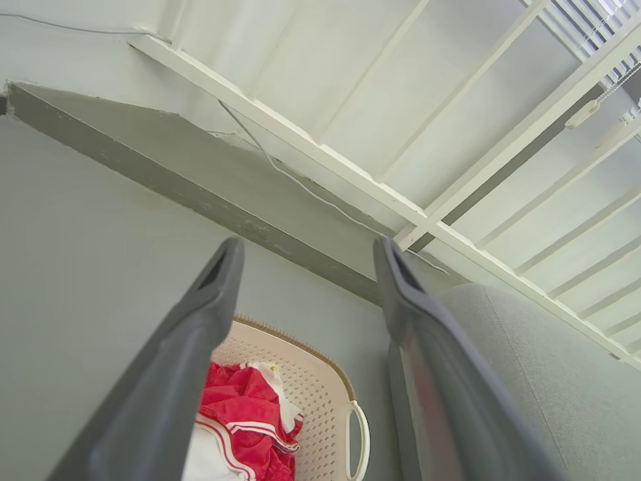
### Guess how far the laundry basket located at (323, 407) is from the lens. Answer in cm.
about 50.1 cm

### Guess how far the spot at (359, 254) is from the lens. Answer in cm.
about 89.1 cm

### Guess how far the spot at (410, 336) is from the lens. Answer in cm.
about 8.2 cm

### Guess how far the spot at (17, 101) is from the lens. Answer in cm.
about 54.3 cm

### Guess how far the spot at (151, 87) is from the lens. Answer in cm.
about 70.3 cm

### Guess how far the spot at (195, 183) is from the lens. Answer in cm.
about 67.2 cm

